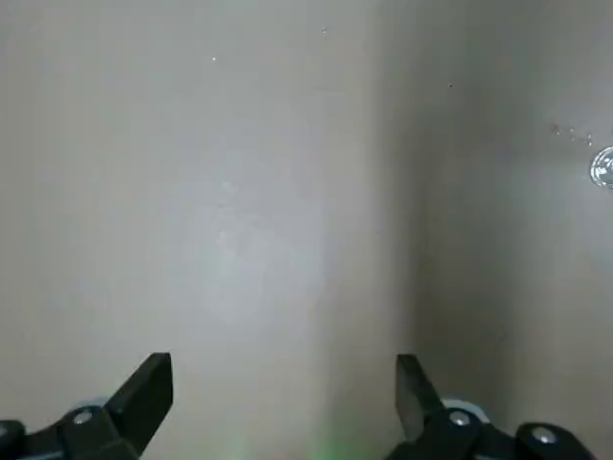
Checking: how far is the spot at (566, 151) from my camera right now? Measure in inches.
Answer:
21.6 in
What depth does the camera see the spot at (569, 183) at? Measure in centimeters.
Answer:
55.7 cm
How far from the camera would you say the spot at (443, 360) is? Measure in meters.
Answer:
0.626 m
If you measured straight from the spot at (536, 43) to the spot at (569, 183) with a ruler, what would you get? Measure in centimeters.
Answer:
20.3 cm
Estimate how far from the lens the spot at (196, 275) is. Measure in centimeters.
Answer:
61.2 cm
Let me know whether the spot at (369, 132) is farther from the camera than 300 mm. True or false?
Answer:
True
